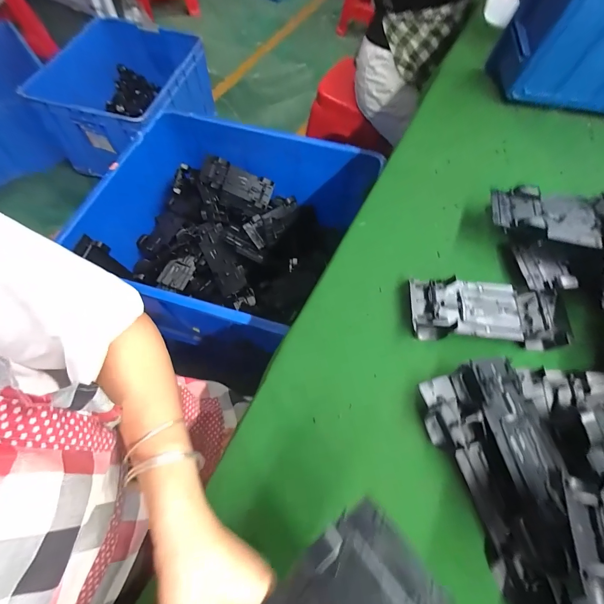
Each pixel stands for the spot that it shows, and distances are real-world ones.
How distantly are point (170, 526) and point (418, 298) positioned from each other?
313mm

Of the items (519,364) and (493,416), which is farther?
(519,364)

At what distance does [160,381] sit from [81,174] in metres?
1.61

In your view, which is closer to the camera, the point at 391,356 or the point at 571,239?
the point at 391,356

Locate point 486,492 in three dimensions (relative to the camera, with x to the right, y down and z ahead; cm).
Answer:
(16.8, 17.3, 28.5)

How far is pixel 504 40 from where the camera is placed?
1.832 feet

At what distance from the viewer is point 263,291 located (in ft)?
2.68

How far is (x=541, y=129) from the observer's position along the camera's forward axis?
1.802 feet

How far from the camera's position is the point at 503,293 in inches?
14.91

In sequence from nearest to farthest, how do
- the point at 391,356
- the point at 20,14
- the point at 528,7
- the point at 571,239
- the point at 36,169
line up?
the point at 391,356, the point at 571,239, the point at 528,7, the point at 36,169, the point at 20,14

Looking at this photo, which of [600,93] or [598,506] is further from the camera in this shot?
[600,93]

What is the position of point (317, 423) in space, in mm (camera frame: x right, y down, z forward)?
(16, 123, 319)

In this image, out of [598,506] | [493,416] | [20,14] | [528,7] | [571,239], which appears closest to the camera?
[598,506]

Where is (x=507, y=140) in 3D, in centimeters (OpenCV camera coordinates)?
(34.6, -27.1, 52.7)

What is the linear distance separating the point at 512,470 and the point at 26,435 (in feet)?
1.22

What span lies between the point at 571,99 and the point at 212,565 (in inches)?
31.81

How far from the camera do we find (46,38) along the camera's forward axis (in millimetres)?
1776

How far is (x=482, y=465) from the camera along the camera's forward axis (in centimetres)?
29.1

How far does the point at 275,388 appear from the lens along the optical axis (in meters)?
0.33

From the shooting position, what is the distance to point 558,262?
0.40 m

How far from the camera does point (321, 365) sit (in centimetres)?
34.5

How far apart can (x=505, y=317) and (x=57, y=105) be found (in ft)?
5.24

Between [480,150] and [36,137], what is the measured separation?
5.552 ft
